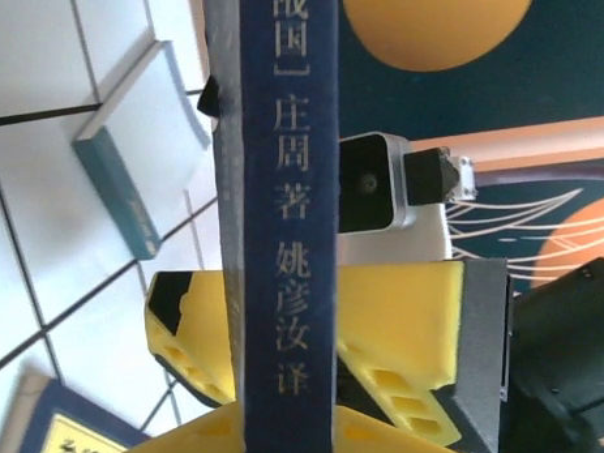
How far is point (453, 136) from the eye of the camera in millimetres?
551

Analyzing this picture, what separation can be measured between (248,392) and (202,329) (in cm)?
13.0

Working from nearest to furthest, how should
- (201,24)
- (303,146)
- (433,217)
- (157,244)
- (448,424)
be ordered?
(303,146) < (448,424) < (433,217) < (157,244) < (201,24)

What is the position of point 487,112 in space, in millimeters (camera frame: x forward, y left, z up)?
(541, -190, 116)

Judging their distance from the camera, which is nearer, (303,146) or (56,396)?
(303,146)

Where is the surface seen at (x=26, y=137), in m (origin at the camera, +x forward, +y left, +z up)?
(0.246, 0.134, 0.043)

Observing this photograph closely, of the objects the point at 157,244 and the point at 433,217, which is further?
the point at 157,244

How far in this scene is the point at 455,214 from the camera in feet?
1.88

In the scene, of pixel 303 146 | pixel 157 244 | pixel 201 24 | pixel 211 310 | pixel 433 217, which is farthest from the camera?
pixel 201 24

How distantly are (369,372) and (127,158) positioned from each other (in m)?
0.25

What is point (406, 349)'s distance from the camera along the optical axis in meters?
0.13

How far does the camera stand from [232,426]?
79 millimetres

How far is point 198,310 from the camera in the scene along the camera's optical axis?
181mm

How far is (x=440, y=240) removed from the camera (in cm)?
22.2

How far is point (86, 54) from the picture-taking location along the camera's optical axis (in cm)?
30.4

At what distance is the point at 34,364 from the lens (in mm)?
235

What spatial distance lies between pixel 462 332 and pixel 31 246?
203 millimetres

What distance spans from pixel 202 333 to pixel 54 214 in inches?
5.13

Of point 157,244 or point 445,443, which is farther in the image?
point 157,244

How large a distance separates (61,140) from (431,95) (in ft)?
1.27

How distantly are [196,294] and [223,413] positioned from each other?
101 mm

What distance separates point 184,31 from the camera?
45.5cm

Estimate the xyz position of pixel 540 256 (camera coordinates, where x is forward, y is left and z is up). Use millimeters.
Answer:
(571, -260, -33)
